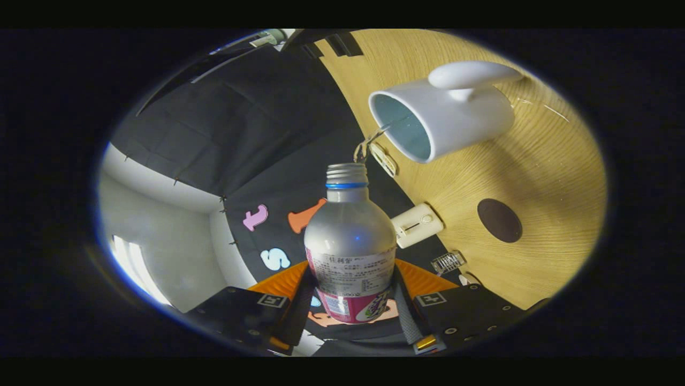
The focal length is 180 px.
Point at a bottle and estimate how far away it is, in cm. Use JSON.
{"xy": [350, 237], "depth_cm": 9.7}
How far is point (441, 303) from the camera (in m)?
0.06
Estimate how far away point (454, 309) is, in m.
0.06
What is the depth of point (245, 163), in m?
0.88
